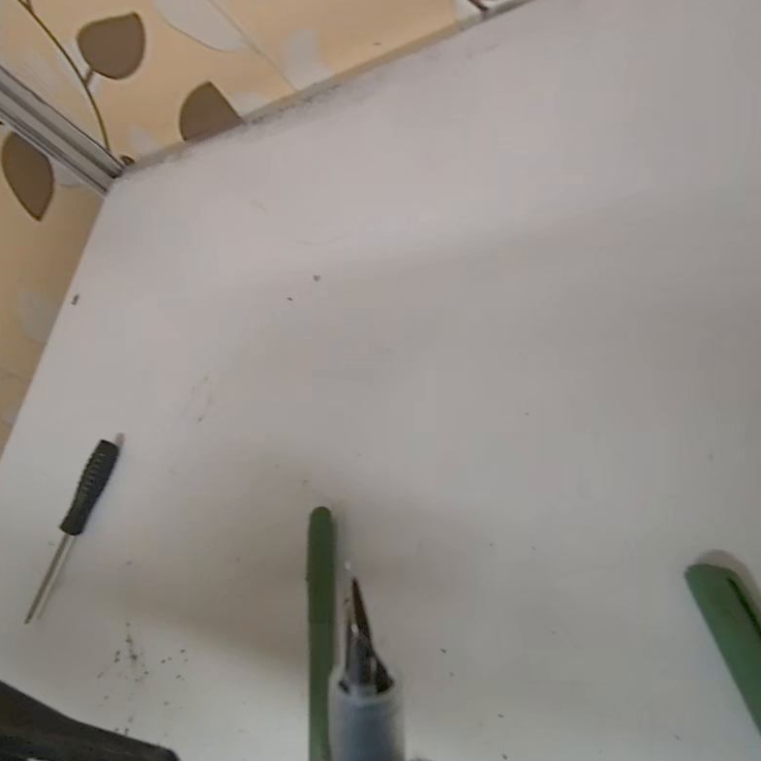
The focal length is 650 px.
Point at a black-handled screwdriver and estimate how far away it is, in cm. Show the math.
Pixel: (106, 448)
Edges: (33, 618), (110, 441)
Size in pixels = √((110 - 33)² + (618 - 441)²) = 193 px
True size ≈ 14.5 cm
Depth = focal length × true size / size in pixels = 650 × 14.5 / 193 = 48.8 cm
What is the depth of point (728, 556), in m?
0.24
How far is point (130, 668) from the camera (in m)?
0.42
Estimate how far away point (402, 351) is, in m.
0.38
